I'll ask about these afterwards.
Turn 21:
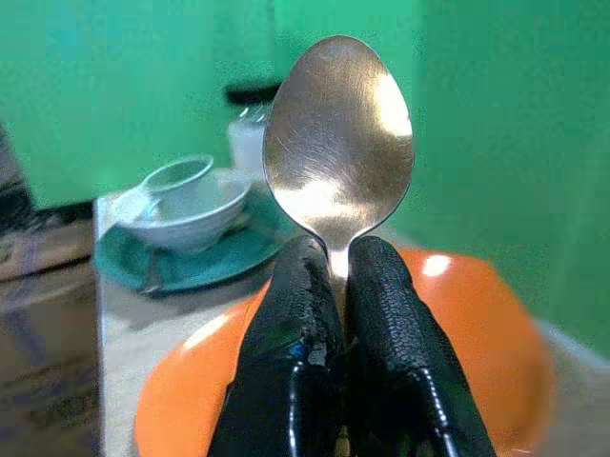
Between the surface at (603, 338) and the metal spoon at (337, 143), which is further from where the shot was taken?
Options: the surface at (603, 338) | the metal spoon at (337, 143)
the surface at (603, 338)
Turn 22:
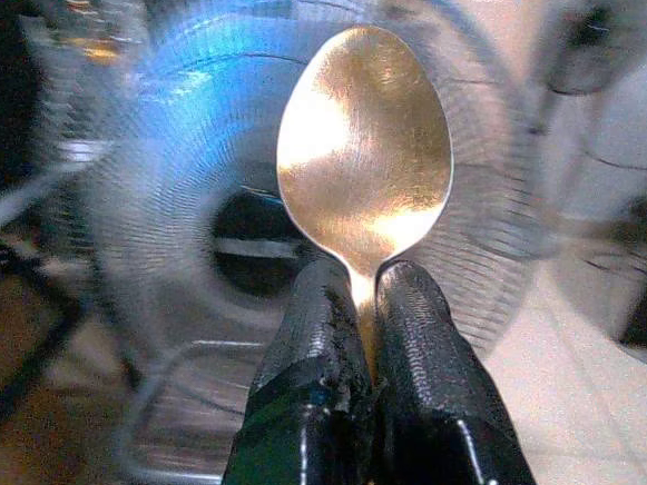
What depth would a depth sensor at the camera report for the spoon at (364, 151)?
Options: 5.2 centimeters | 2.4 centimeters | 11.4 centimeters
11.4 centimeters
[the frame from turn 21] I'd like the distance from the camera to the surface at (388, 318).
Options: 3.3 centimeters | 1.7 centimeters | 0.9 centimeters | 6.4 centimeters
6.4 centimeters
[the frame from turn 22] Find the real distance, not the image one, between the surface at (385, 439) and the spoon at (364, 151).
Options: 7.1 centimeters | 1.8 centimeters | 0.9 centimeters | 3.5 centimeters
7.1 centimeters
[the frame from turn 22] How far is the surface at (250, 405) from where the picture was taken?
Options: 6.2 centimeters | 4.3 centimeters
6.2 centimeters
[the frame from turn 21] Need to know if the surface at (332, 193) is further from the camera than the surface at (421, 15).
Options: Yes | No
No
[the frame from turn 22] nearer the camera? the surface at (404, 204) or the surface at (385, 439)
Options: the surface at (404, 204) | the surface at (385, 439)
the surface at (385, 439)
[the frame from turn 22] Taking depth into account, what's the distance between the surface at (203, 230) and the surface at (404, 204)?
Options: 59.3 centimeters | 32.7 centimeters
32.7 centimeters
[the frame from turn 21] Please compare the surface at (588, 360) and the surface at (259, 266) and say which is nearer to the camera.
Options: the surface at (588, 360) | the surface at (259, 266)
the surface at (588, 360)
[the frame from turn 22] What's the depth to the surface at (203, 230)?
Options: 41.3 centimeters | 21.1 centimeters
41.3 centimeters
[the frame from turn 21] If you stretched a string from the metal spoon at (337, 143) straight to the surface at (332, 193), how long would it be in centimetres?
1.5 centimeters
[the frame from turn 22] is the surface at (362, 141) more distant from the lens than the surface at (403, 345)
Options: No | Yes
Yes
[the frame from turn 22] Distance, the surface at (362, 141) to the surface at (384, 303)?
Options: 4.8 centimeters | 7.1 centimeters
4.8 centimeters
